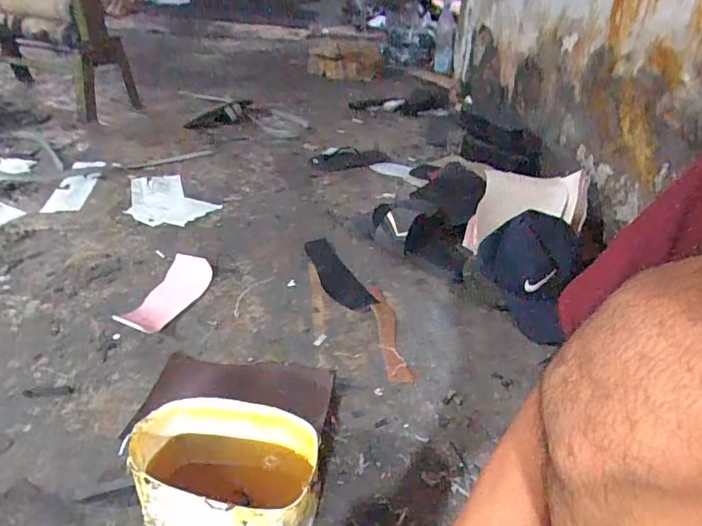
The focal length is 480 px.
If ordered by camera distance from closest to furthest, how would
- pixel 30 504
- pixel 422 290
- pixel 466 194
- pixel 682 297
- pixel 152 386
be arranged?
pixel 682 297 → pixel 30 504 → pixel 152 386 → pixel 422 290 → pixel 466 194

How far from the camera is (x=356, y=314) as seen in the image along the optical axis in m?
0.900

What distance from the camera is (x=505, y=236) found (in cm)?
94.0

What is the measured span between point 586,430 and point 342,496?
48.1 cm

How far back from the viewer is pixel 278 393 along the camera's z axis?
0.738 m

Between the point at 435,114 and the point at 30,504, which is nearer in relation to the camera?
the point at 30,504

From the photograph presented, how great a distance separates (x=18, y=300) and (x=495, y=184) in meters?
1.010

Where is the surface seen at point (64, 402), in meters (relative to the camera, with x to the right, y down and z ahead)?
(-0.418, 0.204, 0.705)

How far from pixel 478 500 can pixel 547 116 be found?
4.720 feet

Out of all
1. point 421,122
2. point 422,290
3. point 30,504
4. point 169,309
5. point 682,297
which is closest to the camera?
point 682,297

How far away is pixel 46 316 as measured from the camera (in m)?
0.856

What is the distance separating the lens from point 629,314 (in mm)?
202

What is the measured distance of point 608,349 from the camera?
203 mm

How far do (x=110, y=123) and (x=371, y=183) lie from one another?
88.9 cm

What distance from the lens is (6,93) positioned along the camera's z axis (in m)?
1.730

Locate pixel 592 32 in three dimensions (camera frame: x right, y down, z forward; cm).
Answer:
(58.2, -55.6, 116.7)

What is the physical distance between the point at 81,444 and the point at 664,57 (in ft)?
3.789

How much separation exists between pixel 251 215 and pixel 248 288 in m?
0.285

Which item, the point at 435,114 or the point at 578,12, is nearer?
the point at 578,12

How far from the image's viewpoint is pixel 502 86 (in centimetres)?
193.0

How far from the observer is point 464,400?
2.452 feet

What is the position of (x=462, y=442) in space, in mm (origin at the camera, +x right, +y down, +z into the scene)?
(158, 255, 686)

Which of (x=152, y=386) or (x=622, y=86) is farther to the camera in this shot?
(x=622, y=86)
